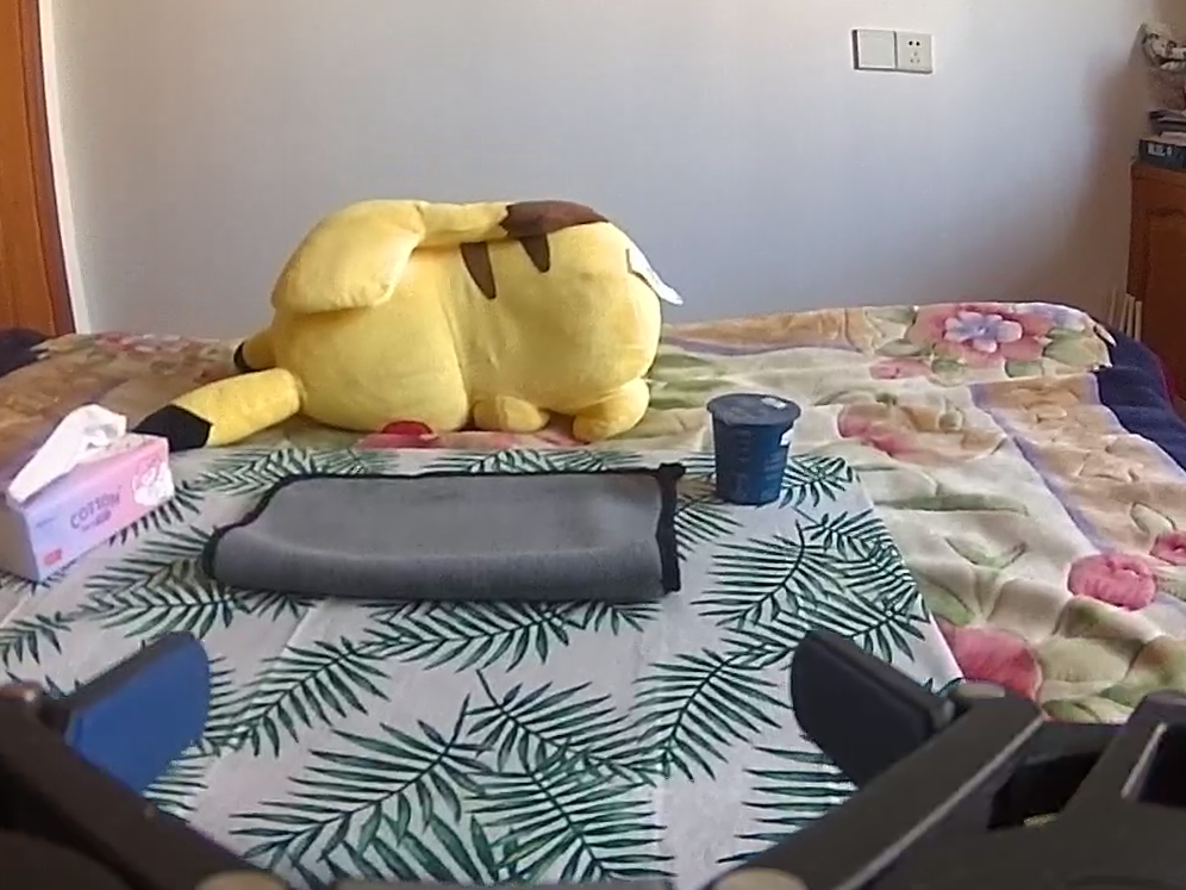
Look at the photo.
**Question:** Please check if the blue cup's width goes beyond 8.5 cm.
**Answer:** No

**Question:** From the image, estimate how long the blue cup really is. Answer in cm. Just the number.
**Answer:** 8.0

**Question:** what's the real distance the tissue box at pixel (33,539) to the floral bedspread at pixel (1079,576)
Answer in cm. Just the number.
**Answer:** 70.7

